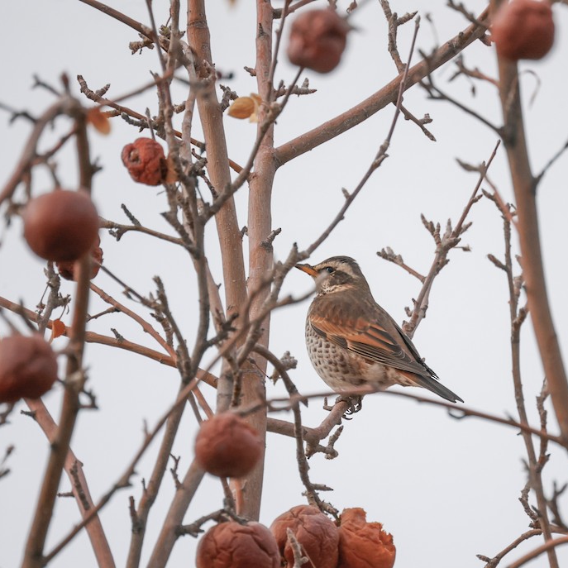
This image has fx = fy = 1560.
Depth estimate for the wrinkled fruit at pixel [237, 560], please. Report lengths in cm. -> 136.4 cm.
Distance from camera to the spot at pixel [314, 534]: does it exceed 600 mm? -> Yes.
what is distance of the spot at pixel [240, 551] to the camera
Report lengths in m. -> 1.363 m.
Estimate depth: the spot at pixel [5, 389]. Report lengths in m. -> 1.216 m.
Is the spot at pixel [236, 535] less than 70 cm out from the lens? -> No.
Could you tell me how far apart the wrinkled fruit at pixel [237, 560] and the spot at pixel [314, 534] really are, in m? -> 0.123 m.
